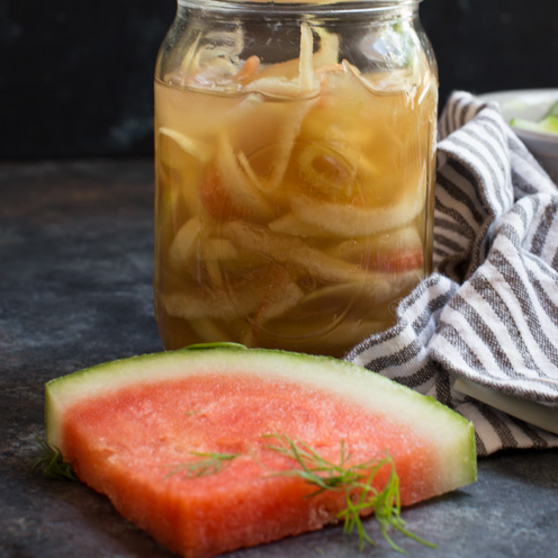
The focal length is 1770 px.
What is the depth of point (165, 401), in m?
0.471
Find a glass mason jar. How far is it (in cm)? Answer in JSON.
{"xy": [294, 135], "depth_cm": 50.2}
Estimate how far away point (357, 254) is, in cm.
51.3
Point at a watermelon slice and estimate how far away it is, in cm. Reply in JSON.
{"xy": [252, 443], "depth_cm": 45.3}
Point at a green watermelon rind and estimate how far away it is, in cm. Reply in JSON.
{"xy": [288, 371], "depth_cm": 48.3}
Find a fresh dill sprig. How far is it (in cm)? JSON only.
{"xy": [351, 488], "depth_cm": 44.1}
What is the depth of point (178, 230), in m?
0.519
